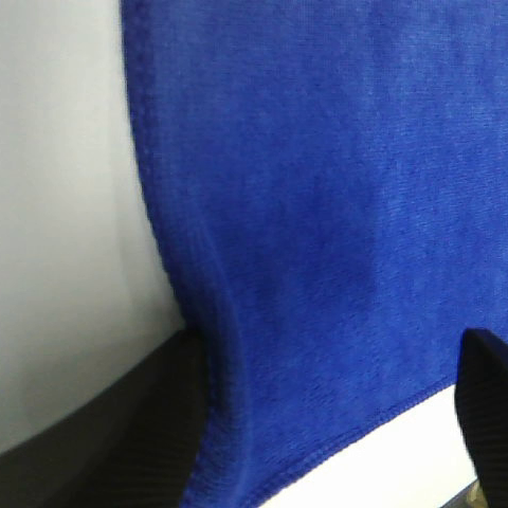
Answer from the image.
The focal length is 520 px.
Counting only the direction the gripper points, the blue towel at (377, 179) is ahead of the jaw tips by 46 mm.
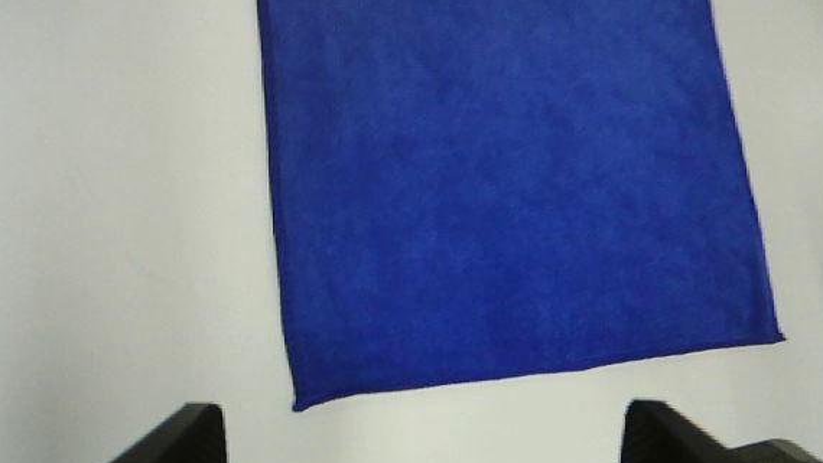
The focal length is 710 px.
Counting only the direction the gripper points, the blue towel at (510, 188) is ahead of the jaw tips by 280 mm.
